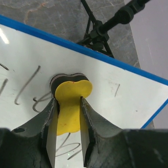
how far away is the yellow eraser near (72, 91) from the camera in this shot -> 5.6 inches.
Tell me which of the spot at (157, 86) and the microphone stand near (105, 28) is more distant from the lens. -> The microphone stand near (105, 28).
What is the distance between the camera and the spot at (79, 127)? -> 6.6 inches.
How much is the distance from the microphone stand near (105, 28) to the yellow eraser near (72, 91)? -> 6.4 inches.
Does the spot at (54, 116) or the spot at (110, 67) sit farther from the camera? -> The spot at (110, 67).
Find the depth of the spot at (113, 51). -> 14.8 inches.
